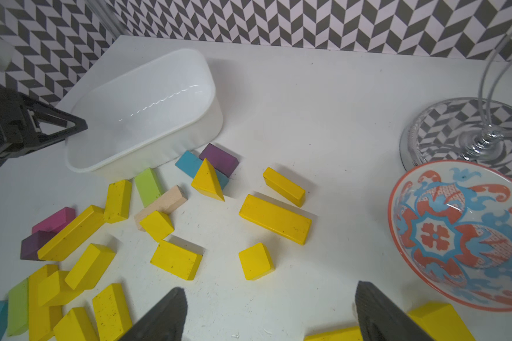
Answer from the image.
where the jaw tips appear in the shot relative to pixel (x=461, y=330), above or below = above
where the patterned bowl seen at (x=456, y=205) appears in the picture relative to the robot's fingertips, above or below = above
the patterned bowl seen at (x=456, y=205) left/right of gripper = right
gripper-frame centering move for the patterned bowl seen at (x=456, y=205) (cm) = right: 21.0, down: 2.8
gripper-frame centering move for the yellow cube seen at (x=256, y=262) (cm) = left: 0.4, down: 8.8
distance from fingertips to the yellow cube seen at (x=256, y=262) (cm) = 13.1
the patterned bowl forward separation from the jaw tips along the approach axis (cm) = 11.6
